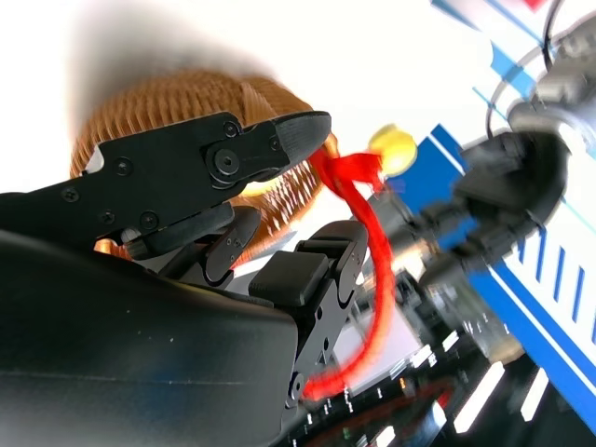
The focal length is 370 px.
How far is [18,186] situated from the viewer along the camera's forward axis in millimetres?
256

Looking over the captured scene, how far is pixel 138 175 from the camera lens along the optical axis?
0.075m

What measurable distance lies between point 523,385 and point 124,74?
529.9cm

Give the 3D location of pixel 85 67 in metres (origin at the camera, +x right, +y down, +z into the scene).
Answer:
(-0.127, -0.094, 0.215)

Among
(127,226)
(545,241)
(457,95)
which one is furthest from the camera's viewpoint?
(545,241)

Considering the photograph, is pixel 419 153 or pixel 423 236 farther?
pixel 419 153

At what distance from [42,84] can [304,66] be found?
0.203m

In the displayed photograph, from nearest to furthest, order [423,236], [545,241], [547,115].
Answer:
[547,115], [423,236], [545,241]

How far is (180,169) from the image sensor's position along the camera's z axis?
0.264 feet

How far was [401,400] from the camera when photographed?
493.9cm

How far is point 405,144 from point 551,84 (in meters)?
0.184

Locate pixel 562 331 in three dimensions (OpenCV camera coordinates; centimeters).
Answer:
(74.1, 29.8, 103.0)

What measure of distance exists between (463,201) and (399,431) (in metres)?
5.339

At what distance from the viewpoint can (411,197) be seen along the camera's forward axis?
1339mm

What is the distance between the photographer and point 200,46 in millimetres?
248

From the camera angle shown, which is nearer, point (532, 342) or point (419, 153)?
point (532, 342)

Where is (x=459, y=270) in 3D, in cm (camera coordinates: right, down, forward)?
(13.4, 3.8, 31.0)

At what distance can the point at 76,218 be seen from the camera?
6.8 centimetres

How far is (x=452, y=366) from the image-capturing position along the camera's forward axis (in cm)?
490.3

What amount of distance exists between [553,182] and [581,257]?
2.831 ft

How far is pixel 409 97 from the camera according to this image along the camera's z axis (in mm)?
503

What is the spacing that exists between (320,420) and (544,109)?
18.320 ft

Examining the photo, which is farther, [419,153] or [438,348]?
[438,348]
